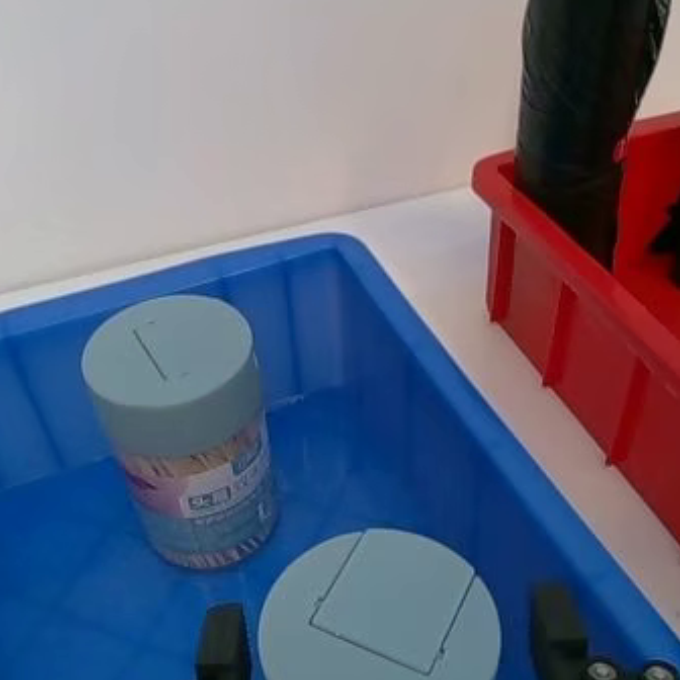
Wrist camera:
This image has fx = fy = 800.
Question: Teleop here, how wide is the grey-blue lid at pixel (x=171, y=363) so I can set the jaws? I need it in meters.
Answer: 0.045

